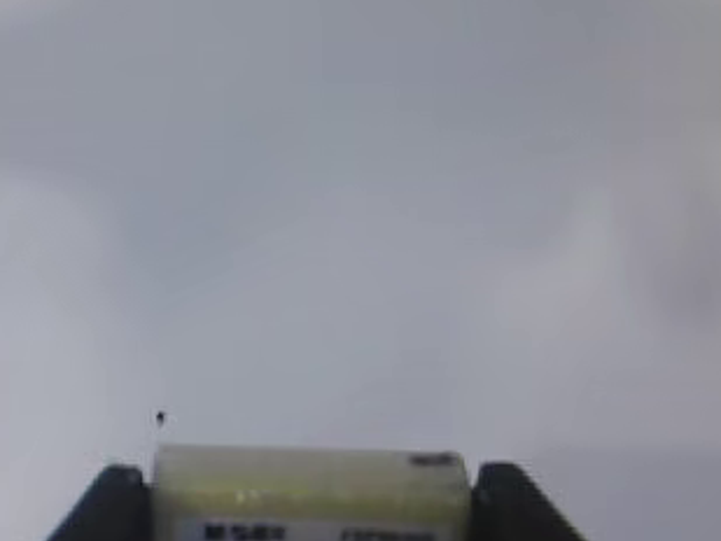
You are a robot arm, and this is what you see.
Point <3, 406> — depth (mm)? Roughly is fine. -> approx. 206 mm
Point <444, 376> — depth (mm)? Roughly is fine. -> approx. 216 mm
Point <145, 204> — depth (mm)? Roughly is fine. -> approx. 207 mm
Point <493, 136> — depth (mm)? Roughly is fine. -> approx. 213 mm
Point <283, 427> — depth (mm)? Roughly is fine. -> approx. 213 mm
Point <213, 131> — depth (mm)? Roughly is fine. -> approx. 207 mm
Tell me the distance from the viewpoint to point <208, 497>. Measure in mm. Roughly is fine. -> approx. 113 mm
